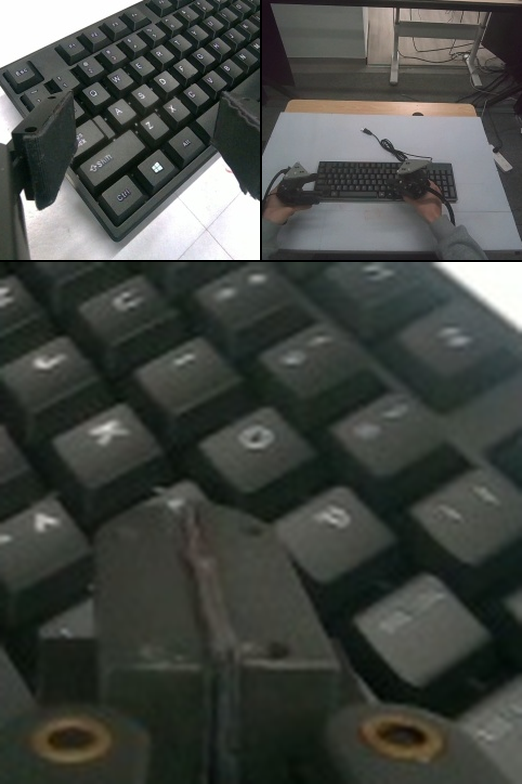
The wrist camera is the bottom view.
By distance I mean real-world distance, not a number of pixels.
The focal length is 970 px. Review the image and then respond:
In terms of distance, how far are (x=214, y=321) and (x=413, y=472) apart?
0.045 m

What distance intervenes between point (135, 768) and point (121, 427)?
94mm

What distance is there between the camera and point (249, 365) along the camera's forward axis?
166 mm

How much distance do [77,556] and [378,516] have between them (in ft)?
0.152

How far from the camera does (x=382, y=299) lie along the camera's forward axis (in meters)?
0.172

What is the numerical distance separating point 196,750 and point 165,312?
0.106 metres

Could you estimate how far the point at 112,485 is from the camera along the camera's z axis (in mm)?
149

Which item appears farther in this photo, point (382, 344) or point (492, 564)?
point (382, 344)

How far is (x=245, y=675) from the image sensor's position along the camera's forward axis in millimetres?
77

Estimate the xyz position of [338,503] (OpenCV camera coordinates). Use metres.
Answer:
(0.011, -0.003, 0.148)

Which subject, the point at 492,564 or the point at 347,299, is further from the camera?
the point at 347,299

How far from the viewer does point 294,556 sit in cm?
14.5

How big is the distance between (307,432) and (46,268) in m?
0.058

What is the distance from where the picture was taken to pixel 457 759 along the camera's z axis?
0.072 m

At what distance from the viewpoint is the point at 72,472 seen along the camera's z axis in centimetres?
14.9

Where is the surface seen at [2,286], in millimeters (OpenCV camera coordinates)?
(-47, -44, 171)

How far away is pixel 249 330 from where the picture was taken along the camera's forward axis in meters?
0.168

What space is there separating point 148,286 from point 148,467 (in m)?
0.040

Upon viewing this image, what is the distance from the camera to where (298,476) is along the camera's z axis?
15.1cm

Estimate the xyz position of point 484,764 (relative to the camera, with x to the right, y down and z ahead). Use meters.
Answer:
(0.016, 0.017, 0.072)
